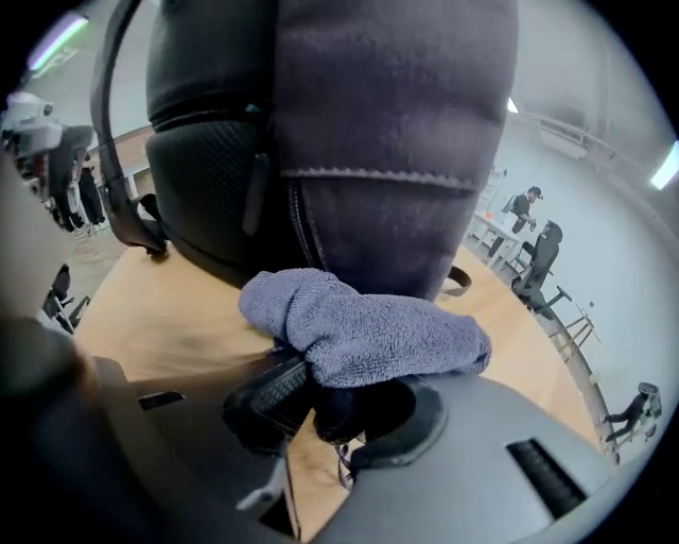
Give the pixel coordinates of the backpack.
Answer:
(381, 129)

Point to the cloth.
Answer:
[372, 336]

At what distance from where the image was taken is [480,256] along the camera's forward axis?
2445 mm
